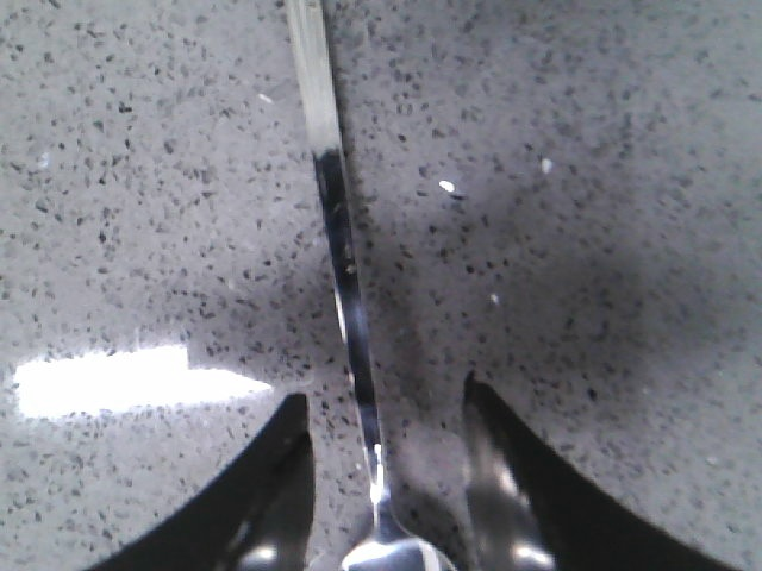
Operator: from the fingertips, is the spoon at [389, 547] under 0.035 meters away
Robot: No
